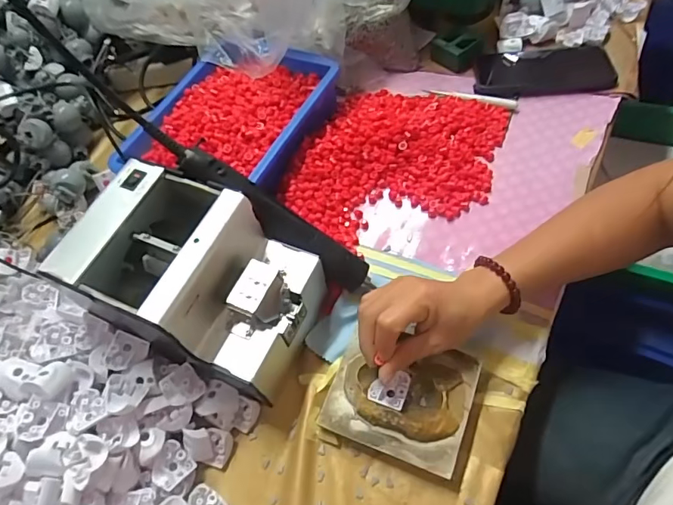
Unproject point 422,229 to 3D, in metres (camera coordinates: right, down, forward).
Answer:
(0.094, -0.025, 0.524)

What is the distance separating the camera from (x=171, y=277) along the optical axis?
356 mm

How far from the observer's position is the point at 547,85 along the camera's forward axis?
62.6cm

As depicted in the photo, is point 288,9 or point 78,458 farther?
point 288,9

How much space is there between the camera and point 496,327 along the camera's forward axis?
44.3cm

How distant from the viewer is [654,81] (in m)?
1.130

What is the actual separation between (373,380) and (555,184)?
12.39 inches

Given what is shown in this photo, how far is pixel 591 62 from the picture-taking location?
640 millimetres

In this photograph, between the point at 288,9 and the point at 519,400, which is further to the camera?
the point at 288,9

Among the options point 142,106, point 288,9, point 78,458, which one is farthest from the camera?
point 142,106

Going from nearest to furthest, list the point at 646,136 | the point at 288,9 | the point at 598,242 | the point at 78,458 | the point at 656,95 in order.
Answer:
the point at 78,458 → the point at 598,242 → the point at 288,9 → the point at 646,136 → the point at 656,95

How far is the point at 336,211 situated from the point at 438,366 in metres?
0.209

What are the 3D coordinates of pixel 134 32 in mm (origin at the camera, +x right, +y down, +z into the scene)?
(-268, -291, 630)

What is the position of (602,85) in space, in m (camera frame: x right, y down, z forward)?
(0.347, -0.218, 0.621)

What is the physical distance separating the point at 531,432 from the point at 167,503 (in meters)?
0.335

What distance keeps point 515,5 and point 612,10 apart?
13.4cm

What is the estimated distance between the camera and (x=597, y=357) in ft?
2.554

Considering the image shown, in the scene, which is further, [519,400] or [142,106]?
[142,106]

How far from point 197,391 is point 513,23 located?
0.633 metres

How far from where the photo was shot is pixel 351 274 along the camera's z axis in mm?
461

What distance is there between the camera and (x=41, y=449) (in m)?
0.364

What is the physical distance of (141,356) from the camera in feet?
1.384

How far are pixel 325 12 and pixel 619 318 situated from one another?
2.192 feet
